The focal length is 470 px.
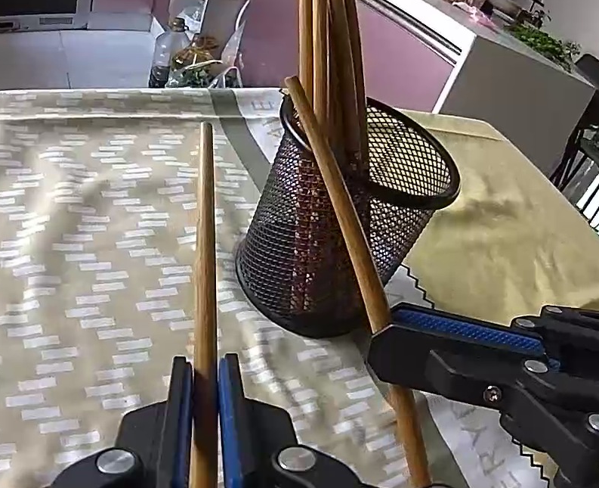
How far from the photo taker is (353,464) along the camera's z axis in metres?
0.20

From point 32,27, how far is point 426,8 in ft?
6.71

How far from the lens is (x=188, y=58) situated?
60.92 inches

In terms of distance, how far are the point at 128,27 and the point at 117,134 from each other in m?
2.30

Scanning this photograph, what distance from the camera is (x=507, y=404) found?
11.2 cm

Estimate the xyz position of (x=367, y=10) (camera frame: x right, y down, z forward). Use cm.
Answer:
(16.9, -50.3, 92.3)

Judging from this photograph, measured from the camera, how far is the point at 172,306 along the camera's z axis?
0.22 m

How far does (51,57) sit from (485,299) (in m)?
2.10

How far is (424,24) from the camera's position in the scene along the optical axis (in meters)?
0.80

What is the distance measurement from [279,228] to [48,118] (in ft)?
0.63

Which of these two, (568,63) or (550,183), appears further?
(568,63)

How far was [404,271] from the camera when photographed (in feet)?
1.00

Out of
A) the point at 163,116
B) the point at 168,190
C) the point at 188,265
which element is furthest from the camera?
the point at 163,116

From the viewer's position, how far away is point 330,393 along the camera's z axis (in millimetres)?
219

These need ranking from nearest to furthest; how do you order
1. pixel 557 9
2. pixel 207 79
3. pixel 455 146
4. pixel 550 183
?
pixel 455 146 → pixel 550 183 → pixel 207 79 → pixel 557 9

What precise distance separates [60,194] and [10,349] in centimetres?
10.5

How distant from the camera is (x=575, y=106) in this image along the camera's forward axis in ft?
3.41

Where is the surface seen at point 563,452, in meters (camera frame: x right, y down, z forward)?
(0.064, 0.046, 0.088)

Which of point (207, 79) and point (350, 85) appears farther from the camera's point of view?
point (207, 79)

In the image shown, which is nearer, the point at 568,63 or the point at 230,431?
the point at 230,431

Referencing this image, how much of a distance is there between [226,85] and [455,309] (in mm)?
1224

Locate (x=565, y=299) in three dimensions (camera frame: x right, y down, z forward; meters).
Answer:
(0.237, 0.046, 0.359)

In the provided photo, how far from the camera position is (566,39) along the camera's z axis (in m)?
4.47
